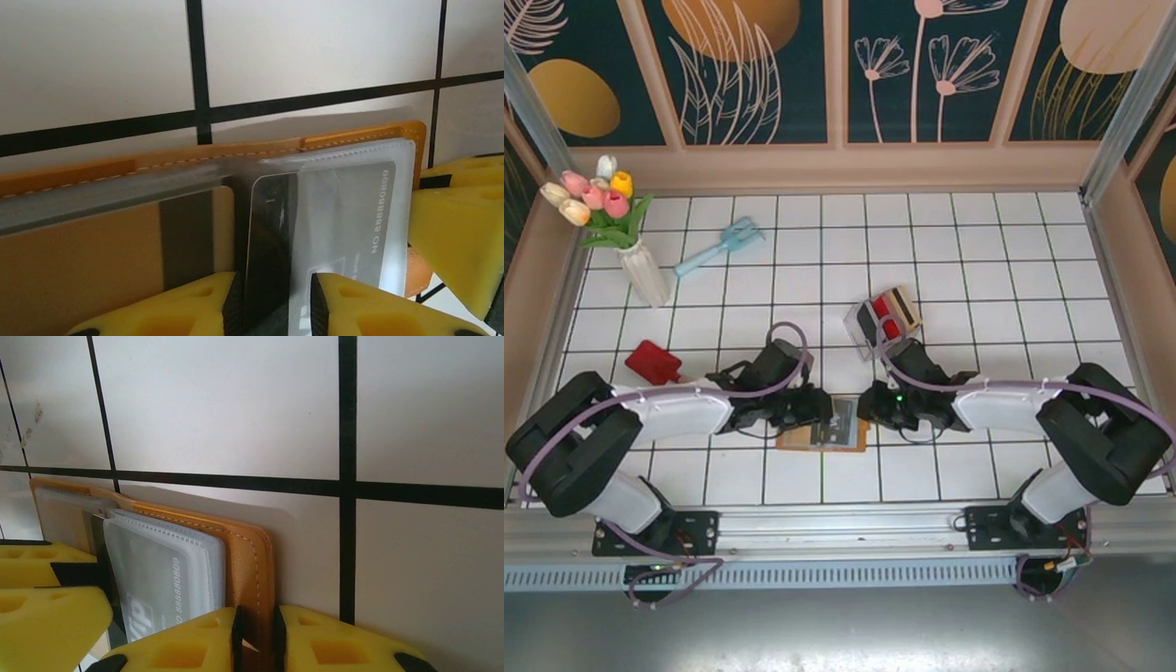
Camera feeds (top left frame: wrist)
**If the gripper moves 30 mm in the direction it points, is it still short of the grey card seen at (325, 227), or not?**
no

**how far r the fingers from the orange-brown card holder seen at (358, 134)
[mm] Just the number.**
55

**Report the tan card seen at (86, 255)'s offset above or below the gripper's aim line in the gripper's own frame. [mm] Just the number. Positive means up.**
+24

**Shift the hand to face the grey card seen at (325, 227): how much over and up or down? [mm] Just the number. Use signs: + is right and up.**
(+13, +8)

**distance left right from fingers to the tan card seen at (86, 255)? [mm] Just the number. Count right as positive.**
-37

